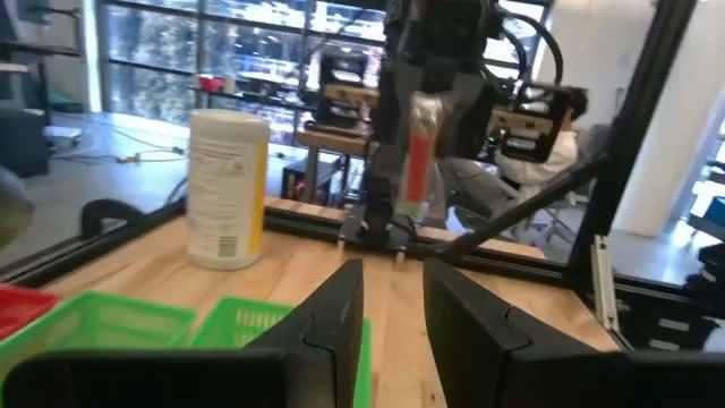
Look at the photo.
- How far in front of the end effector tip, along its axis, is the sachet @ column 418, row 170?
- approximately 12 centimeters
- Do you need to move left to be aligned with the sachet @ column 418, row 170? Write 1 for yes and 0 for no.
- 0
